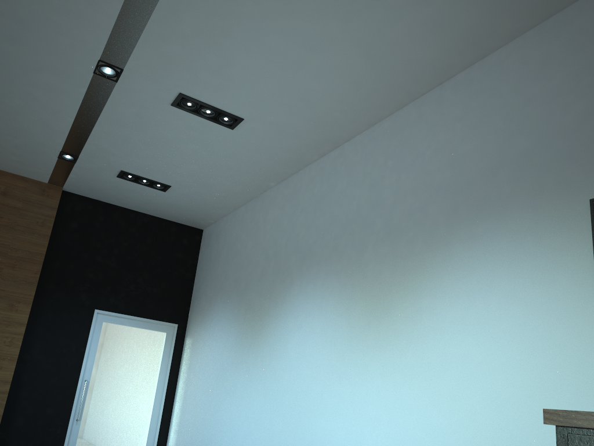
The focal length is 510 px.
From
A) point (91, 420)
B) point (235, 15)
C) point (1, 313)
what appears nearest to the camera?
point (235, 15)

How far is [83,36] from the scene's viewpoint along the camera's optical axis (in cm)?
401

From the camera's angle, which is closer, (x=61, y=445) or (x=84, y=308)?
(x=61, y=445)

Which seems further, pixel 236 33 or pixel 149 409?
pixel 149 409

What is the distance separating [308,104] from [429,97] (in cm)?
105

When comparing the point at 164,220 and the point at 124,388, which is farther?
the point at 164,220

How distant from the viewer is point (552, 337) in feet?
9.11

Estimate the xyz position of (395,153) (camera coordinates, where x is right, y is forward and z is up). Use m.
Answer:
(0.84, 4.38, 0.80)

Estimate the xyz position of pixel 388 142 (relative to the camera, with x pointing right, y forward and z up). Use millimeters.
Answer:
(806, 4506, 913)

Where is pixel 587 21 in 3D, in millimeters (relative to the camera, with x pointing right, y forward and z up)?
(1744, 3087, 1354)

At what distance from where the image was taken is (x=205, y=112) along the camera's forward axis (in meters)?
4.89

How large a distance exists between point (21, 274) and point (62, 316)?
2.44 ft

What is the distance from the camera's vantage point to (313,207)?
5.36 meters

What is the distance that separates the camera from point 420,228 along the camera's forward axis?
12.7 ft

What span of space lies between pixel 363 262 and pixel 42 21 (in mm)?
3140

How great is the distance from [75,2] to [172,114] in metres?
1.45

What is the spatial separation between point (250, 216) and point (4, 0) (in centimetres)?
363

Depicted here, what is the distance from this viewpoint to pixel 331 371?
439 centimetres

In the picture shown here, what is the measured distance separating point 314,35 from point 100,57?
183 centimetres

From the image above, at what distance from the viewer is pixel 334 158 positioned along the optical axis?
5249 millimetres

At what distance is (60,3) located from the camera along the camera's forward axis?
3.69 m

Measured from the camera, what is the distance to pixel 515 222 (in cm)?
316

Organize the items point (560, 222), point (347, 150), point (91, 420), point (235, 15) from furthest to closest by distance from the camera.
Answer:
point (91, 420) > point (347, 150) > point (235, 15) > point (560, 222)
